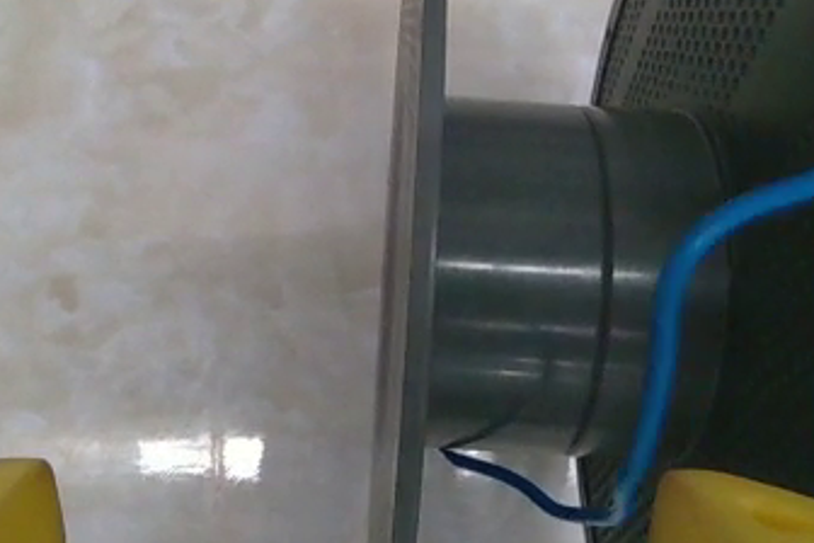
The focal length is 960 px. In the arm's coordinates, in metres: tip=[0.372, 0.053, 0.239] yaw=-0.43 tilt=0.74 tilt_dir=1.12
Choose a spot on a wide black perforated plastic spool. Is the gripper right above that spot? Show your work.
Wide black perforated plastic spool: pixel (744, 25)
Spot straight below the gripper: (341, 463)
Error right in the image ≈ 0.067 m
Error up in the image ≈ 0.076 m
Image right, in the arm's axes = (cos(yaw), sin(yaw)) = (cos(-0.43), sin(-0.43)) = (0.909, -0.417)
Image up, in the arm's axes = (-sin(yaw), cos(yaw)) = (0.417, 0.909)
Move = error right · image right + error up · image up = 0.067 · (0.909, -0.417) + 0.076 · (0.417, 0.909) = (0.093, 0.041) m
Goal = tip + move = (0.372, 0.053) + (0.093, 0.041) = (0.465, 0.094) m
Distance to move = √(0.093² + 0.041²) = 0.102 m
Lined up (within 0.02 m)? 0.102 ≥ 0.02, so no
